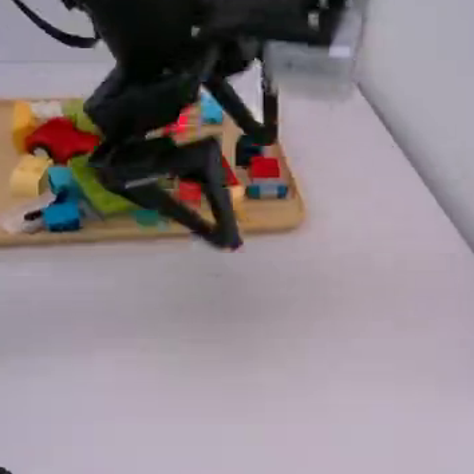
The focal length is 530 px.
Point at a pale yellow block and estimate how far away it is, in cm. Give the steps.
Location: (26, 181)
Endpoints: (22, 196), (34, 156)
Size in the image = √((34 - 22)² + (196 - 156)²) = 42 px
Real size ≈ 4.7 cm
Depth = focal length × real size / size in the image = 530 × 4.7 / 42 = 59.3 cm
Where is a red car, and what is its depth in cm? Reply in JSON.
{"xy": [55, 141], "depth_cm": 59.5}
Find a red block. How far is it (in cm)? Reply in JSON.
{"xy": [263, 168], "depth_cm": 61.6}
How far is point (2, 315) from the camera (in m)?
0.47
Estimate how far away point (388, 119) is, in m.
0.81
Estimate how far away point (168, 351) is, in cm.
46.5
